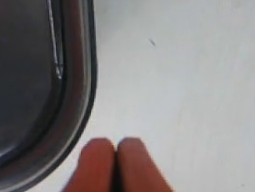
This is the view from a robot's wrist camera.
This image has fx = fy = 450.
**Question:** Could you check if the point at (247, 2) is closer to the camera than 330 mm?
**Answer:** Yes

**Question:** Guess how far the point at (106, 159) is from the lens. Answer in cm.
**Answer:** 10.4 cm

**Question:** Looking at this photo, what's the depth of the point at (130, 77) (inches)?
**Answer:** 8.7 in

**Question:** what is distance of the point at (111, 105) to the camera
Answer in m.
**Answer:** 0.221 m

